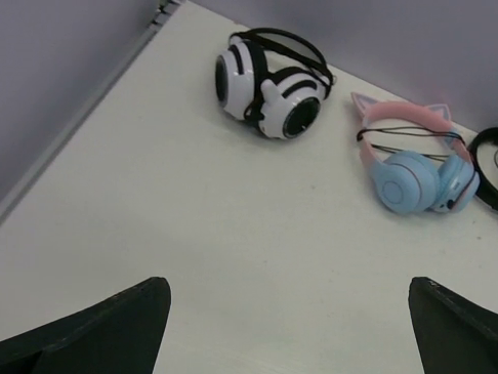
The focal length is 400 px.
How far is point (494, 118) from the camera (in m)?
0.65
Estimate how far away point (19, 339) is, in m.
0.09
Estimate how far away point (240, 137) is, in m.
0.56
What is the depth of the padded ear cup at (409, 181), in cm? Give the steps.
True size ≈ 7.9 cm
Edges: (377, 191), (436, 173)
Apparent size = √((436 - 377)² + (191 - 173)²) = 62 px
Distance = focal length · true size / apparent size = 400 · 7.9 / 62 = 51.0 cm
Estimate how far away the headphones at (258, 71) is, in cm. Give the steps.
True size ≈ 13.9 cm
Edges: (224, 52), (320, 107)
Apparent size = √((320 - 224)² + (107 - 52)²) = 111 px
Distance = focal length · true size / apparent size = 400 · 13.9 / 111 = 50.1 cm
